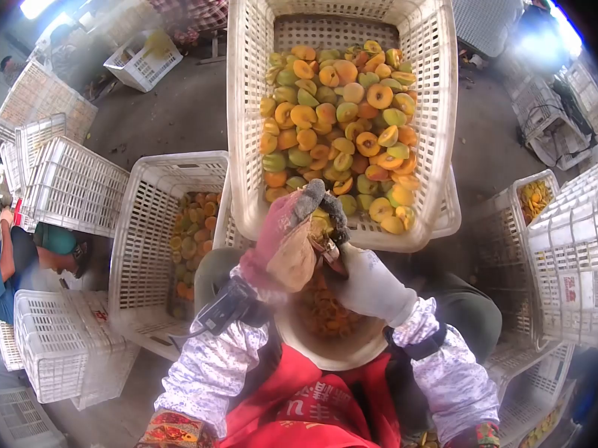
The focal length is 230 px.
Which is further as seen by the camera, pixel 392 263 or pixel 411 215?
pixel 392 263

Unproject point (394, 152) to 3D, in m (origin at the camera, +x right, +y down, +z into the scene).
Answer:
(0.182, -0.137, 0.398)

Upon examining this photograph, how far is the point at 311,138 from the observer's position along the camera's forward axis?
443 mm

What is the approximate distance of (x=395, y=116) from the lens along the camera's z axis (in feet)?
1.209

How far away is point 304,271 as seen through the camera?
0.256m

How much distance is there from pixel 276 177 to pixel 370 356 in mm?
441

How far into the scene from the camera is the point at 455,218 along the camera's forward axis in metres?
0.418

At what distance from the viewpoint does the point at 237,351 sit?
25.7cm

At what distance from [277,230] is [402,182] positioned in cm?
27.8

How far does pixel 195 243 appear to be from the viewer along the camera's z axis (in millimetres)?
685

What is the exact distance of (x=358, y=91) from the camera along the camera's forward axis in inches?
15.27

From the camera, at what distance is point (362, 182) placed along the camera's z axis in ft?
1.506

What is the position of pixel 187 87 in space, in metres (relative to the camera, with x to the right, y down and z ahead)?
(-0.545, -0.696, 0.906)

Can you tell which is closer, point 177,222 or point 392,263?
point 392,263

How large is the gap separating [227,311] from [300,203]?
138 millimetres

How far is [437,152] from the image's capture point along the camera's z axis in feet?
1.055

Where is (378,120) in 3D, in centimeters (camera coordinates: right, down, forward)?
(17.3, -22.4, 43.9)

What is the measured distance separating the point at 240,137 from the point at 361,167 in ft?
0.827

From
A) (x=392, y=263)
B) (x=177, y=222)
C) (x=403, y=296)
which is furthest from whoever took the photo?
(x=177, y=222)

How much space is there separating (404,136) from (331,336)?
56.3cm

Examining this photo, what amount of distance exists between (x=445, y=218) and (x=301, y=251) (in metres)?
0.399

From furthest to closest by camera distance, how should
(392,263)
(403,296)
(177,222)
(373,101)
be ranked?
(177,222)
(392,263)
(373,101)
(403,296)
